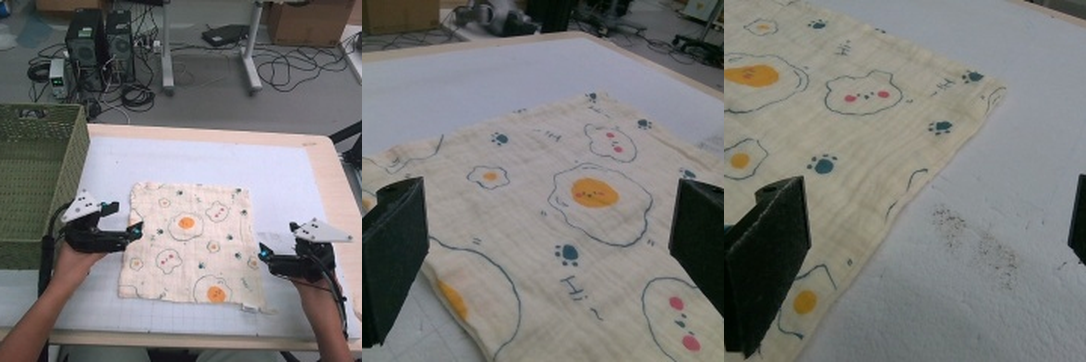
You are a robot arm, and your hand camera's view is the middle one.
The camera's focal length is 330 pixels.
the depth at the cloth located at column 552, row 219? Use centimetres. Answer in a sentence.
In this image, the depth of the cloth located at column 552, row 219 is roughly 21.9cm.
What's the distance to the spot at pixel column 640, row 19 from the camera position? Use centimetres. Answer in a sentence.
The z-distance from the camera to the spot at pixel column 640, row 19 is 384.2cm.
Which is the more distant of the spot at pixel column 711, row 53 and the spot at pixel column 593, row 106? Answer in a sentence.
Of the spot at pixel column 711, row 53 and the spot at pixel column 593, row 106, the more remote from the camera is the spot at pixel column 711, row 53.
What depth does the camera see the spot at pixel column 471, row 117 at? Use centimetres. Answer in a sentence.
From the lens, the spot at pixel column 471, row 117 is about 29.5cm away.
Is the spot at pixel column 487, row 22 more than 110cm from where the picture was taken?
yes
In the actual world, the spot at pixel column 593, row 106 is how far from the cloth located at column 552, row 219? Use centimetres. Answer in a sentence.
A string stretched from the spot at pixel column 593, row 106 to the cloth located at column 552, row 219 would measure 19.3cm.
